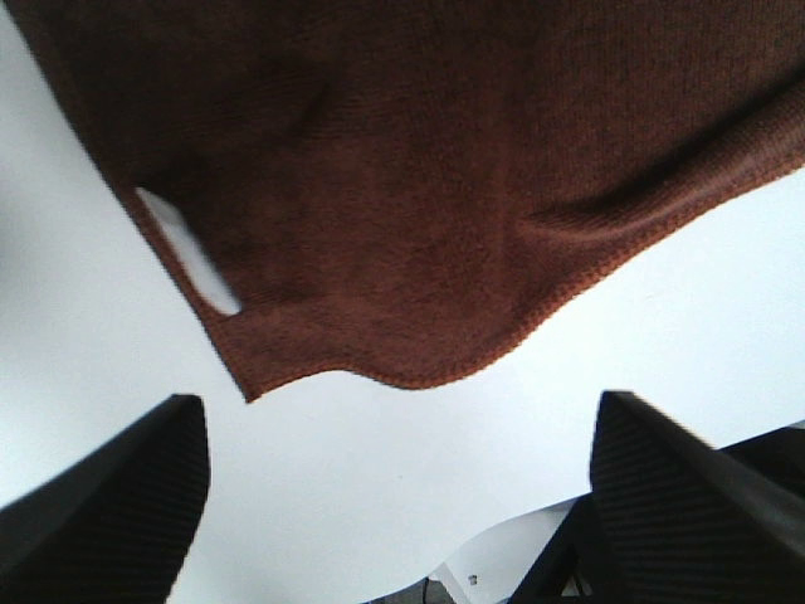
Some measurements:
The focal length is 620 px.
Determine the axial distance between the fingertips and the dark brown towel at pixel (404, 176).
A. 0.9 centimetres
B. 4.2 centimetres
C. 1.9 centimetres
B
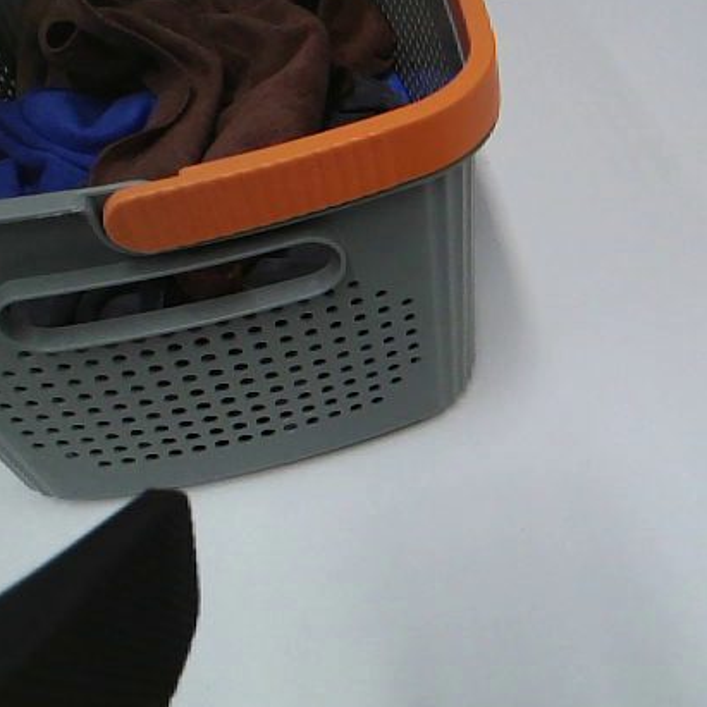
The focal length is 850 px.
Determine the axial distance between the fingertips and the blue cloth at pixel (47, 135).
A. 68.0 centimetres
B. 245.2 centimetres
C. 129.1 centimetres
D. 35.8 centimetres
D
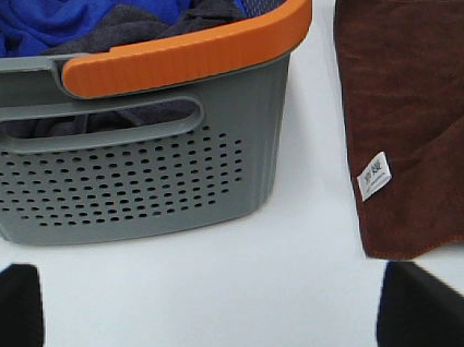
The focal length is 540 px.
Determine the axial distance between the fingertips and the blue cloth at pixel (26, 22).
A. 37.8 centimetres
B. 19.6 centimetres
A
